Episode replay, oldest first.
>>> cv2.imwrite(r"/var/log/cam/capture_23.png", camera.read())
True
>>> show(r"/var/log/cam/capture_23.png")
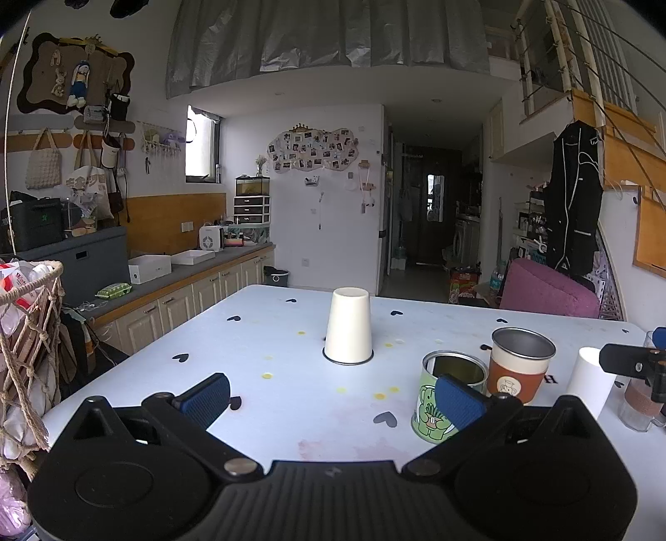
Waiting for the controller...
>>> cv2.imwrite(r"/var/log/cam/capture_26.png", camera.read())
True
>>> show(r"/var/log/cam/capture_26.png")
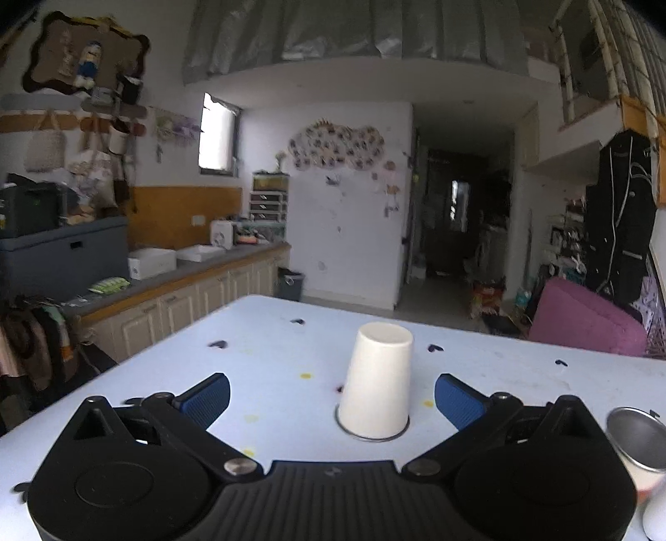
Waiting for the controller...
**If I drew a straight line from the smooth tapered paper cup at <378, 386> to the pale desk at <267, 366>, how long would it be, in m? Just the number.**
0.19

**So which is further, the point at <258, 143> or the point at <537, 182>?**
point at <258, 143>

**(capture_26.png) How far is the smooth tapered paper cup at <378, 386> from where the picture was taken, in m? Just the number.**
0.28

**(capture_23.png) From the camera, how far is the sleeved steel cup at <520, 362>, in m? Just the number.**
0.28

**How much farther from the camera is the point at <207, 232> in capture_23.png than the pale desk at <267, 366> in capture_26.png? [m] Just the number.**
2.08

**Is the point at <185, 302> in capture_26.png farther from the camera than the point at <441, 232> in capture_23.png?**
no

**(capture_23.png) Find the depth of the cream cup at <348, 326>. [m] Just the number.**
0.45

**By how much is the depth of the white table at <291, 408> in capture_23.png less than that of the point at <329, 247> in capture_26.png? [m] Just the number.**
2.46

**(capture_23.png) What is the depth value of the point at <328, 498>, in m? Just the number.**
0.05

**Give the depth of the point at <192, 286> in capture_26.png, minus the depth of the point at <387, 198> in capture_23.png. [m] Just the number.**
-1.39

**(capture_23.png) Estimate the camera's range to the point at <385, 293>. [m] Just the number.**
3.23

